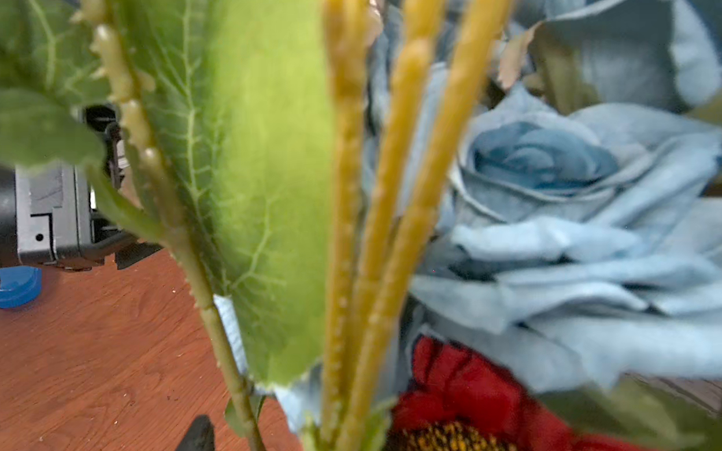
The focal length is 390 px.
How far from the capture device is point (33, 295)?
0.391 metres

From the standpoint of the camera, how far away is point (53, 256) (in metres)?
0.146

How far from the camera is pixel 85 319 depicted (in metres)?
0.400

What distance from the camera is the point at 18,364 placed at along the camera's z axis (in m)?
0.342

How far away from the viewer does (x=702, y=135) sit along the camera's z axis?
0.255ft

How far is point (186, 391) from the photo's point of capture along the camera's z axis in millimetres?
376

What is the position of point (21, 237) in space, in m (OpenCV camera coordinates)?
(-0.146, 0.005, 0.143)

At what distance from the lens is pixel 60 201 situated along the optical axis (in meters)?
0.144

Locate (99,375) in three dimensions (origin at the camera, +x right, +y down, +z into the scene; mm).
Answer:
(-268, 145, 361)

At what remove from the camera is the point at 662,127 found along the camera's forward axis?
8.0cm

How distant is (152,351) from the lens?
0.395 metres

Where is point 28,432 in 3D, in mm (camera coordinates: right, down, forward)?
(-299, 177, 305)
